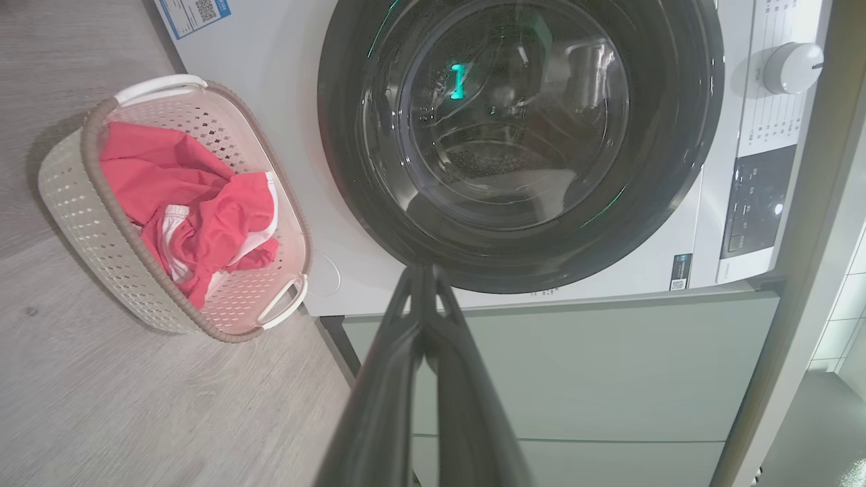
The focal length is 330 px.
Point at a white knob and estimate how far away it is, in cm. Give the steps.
Pixel: (792, 67)
Edges: (791, 42), (791, 94)
Size in the image = 94 - 42 = 52 px
Actual size ≈ 5.8 cm
Distance from the camera = focal length × actual size / size in the image = 330 × 5.8 / 52 = 36.8 cm
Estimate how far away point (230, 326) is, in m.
0.439
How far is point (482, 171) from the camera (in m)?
0.517
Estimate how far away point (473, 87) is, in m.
0.468
